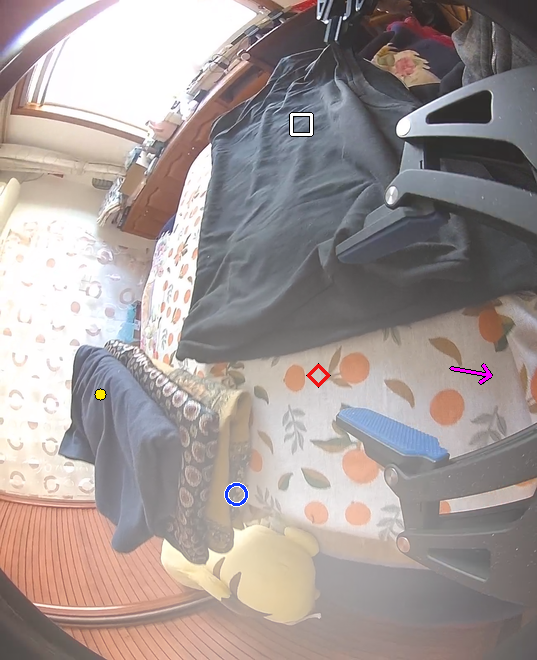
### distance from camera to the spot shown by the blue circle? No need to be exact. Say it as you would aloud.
one hundred ninety millimetres

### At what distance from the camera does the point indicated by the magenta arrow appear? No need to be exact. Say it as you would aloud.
ninety-four millimetres

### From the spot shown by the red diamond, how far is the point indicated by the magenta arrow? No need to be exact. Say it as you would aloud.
one hundred thirteen millimetres

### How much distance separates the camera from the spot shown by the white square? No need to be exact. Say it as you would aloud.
two hundred twenty-four millimetres

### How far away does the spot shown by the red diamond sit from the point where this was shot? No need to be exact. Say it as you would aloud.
one hundred seventy-two millimetres

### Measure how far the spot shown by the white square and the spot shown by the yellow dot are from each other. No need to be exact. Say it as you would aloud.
three hundred eighty-seven millimetres

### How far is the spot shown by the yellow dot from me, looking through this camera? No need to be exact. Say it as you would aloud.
two hundred nineteen millimetres

